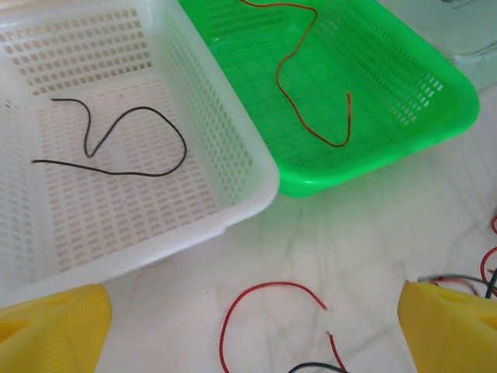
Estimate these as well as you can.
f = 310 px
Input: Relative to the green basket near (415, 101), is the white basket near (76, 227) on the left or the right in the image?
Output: left
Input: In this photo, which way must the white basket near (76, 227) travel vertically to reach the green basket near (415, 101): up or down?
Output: up
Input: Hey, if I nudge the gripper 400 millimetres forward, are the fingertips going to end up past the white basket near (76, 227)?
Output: Yes
